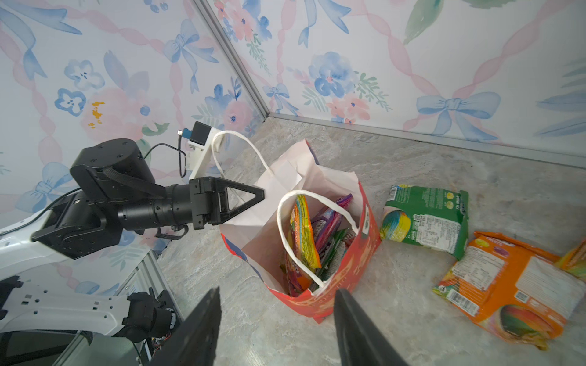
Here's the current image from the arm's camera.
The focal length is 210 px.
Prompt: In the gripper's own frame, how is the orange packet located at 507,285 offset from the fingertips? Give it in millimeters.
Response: Right: 346 mm; down: 177 mm; forward: 144 mm

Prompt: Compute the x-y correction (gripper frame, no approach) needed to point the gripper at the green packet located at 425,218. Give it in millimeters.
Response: Right: 292 mm; down: 149 mm

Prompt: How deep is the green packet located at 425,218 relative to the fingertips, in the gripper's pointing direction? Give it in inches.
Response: 10.3 in

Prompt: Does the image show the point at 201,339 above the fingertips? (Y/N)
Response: N

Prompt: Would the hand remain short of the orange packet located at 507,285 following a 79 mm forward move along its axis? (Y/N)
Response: Y

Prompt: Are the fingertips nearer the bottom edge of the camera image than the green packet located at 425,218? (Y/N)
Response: Y

